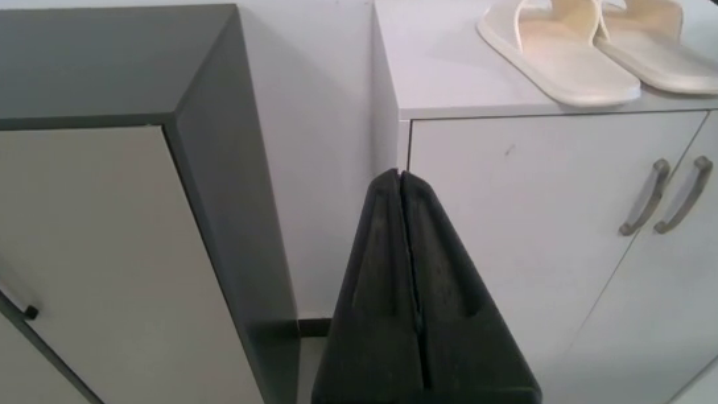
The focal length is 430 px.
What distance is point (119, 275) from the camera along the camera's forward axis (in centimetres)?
43.5

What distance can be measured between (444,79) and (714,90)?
0.195 m

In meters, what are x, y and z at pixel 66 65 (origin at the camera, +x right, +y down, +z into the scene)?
(-0.261, -0.122, 0.385)

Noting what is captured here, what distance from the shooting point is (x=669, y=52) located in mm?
346

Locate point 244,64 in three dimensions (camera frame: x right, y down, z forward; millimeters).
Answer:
(-139, -168, 529)

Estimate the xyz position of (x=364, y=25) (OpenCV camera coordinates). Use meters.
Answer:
(0.007, -0.212, 0.519)

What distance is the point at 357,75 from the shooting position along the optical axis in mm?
561

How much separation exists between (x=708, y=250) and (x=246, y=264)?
511 mm

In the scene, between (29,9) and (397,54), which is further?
(29,9)

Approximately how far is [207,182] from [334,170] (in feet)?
0.956

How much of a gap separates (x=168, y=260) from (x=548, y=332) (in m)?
0.460

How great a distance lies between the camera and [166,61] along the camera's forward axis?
1.269ft

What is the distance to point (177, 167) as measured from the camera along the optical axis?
35.4 centimetres

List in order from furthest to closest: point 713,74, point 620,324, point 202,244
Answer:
point 620,324 → point 202,244 → point 713,74

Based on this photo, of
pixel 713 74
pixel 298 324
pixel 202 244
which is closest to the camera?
pixel 713 74

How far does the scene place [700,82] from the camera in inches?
12.19

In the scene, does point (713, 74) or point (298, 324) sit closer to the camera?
point (713, 74)

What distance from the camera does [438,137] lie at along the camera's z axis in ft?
1.102

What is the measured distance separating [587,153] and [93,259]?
0.462 meters

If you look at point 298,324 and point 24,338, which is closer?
point 24,338

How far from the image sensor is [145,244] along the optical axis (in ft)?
1.338

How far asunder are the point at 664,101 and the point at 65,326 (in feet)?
2.063

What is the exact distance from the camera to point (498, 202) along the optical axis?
38.5 centimetres
